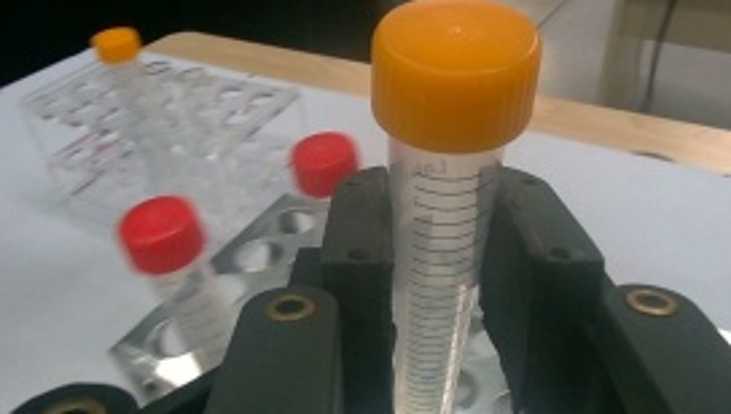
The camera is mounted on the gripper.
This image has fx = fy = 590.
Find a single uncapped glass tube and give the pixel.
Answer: I'd need a view that shows the single uncapped glass tube, and this one doesn't.
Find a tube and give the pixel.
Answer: (450,170)
